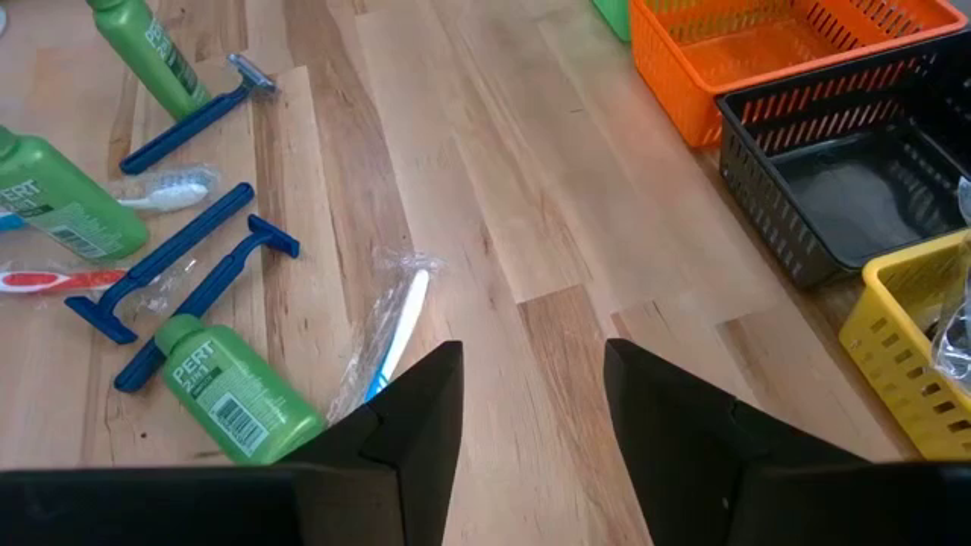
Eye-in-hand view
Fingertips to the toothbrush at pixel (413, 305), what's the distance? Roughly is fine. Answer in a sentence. It measures 157 mm.
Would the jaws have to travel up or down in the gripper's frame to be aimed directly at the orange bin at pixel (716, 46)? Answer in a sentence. Go up.
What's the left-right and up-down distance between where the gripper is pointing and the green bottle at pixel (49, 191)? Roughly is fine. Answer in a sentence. Shift 237 mm left and 7 mm up.
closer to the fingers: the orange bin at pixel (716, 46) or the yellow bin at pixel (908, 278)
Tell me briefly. Nearer: the yellow bin
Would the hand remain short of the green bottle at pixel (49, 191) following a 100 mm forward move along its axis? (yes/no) Yes.
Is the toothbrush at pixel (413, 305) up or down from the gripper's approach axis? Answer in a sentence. Move the gripper down.
